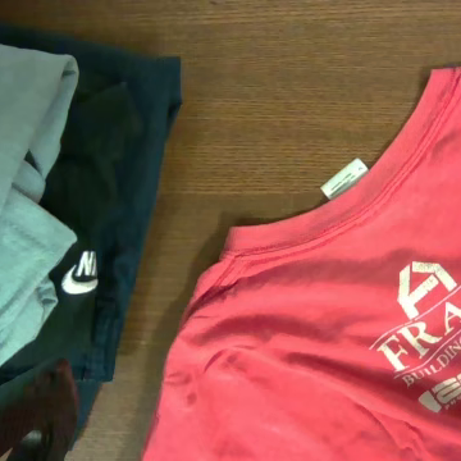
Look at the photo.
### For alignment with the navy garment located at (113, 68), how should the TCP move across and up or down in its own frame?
Move 95 mm left and 51 mm up.

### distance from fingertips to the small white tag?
The gap is 208 mm.

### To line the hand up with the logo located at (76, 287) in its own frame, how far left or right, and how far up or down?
Go 115 mm left and 60 mm down.

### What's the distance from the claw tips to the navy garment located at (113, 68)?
roughly 214 mm

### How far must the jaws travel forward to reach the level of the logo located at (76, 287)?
Around 126 mm to go.

